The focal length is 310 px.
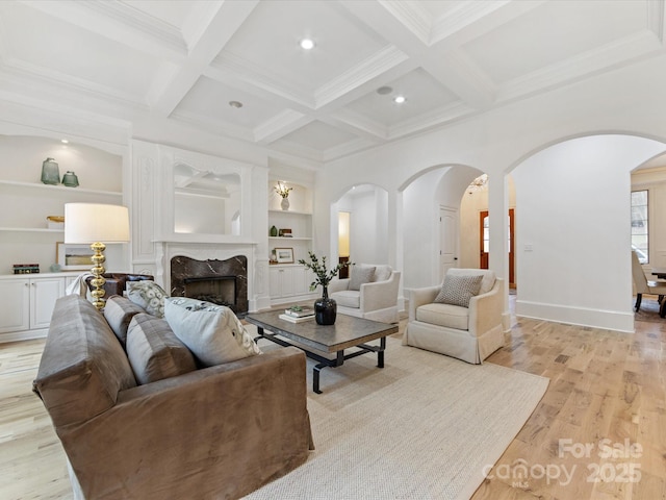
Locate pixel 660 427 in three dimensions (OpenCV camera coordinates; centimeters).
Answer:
(206, 112, 194)

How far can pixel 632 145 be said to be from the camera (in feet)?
13.4

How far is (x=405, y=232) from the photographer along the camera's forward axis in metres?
6.98

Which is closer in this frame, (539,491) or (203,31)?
(539,491)

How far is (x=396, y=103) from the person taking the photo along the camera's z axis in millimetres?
4262

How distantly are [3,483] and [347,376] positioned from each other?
2117mm

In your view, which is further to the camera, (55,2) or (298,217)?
(298,217)

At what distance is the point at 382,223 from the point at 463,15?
5.19m

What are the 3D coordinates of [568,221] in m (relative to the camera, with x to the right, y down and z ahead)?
(3.48, -0.42, 4.55)

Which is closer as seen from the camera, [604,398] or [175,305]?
[175,305]

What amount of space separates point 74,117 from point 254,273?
3328 millimetres

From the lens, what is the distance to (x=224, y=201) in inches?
213

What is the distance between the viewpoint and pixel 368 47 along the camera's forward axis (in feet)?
10.1

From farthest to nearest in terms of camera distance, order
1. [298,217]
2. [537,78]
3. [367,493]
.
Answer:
[298,217]
[537,78]
[367,493]

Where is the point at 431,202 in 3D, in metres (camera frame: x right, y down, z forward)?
(2.05, -0.99, 6.43)

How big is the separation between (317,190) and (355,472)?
234 inches

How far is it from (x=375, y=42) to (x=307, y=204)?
14.5 ft

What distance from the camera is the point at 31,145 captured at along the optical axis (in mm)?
4090

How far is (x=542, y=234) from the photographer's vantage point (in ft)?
15.7

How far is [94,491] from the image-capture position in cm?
105

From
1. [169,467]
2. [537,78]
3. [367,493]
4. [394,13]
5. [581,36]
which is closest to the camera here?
[169,467]

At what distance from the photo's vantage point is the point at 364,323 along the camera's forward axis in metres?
2.93

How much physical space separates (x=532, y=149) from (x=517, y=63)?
1016mm
